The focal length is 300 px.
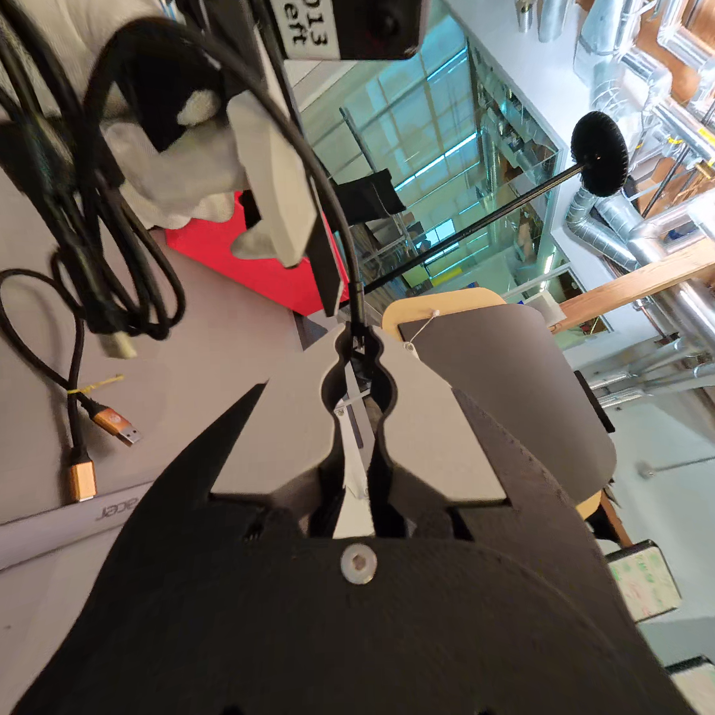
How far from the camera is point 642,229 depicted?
2441 millimetres

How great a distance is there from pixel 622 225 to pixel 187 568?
3986mm

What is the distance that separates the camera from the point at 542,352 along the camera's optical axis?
0.49 m

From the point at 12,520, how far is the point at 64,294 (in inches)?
5.71

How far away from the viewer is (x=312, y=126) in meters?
4.60

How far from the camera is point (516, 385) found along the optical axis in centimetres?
42.3

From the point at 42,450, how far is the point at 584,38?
4.11m

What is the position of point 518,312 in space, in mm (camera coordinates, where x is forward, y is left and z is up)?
(492, -264, 73)

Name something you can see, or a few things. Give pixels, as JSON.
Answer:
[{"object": "red bin", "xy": [251, 263]}, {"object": "thick black cable", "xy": [356, 301]}, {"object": "orange-tipped cable", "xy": [112, 421]}]

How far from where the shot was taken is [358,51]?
0.17 m

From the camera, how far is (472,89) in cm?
489.6

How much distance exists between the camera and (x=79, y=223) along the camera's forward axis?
94 millimetres

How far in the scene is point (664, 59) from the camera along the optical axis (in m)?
2.33

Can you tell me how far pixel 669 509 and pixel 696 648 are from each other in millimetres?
2592

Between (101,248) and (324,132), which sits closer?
(101,248)

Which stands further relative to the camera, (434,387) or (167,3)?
(167,3)

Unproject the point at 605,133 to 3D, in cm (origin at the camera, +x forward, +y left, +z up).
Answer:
(138.7, -114.6, 103.7)

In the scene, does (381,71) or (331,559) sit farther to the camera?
(381,71)
